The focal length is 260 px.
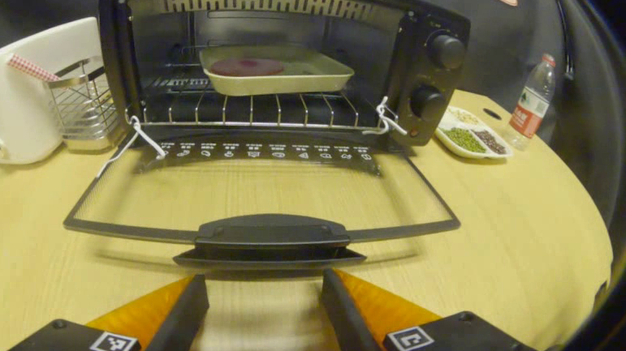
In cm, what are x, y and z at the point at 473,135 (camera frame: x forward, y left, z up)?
(36.1, -26.7, 6.7)

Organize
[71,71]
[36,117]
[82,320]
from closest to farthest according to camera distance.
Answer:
[82,320]
[36,117]
[71,71]

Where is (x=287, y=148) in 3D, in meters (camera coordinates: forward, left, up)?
(0.271, 0.026, 0.032)

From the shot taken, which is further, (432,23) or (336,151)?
(336,151)

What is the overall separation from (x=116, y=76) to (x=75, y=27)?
0.559ft

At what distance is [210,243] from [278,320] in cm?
7.4

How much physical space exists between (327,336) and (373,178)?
173 millimetres

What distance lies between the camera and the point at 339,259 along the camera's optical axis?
0.519ft

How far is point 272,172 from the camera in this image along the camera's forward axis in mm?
245

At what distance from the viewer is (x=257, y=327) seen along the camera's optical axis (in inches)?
5.36

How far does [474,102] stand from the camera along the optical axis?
1.834 ft

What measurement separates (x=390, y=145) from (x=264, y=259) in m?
0.208

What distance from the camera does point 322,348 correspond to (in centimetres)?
13.1

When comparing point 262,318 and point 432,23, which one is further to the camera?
point 432,23

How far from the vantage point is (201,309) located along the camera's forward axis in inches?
4.78

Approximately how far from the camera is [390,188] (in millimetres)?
253

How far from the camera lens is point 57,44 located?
6.07 inches

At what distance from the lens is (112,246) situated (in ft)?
0.500

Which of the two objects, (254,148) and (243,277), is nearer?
(243,277)

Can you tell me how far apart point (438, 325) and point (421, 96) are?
225 mm

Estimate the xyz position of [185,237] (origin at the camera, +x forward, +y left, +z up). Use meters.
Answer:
(0.133, 0.072, -0.042)

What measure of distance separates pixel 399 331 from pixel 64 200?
29.3 cm

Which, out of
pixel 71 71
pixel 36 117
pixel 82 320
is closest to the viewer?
pixel 82 320
